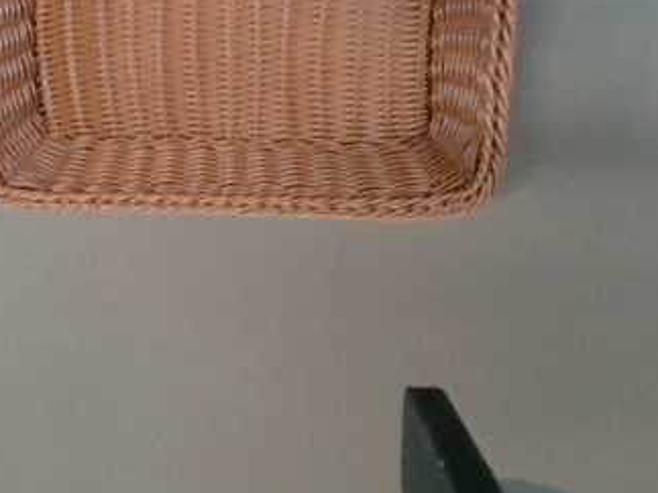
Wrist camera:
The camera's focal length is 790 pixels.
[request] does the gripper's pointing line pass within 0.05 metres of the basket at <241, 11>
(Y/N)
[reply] N
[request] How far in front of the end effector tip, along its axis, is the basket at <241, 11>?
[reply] About 38.1 centimetres
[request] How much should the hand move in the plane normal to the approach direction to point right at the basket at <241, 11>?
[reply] Right by 2.2 centimetres, up by 11.0 centimetres
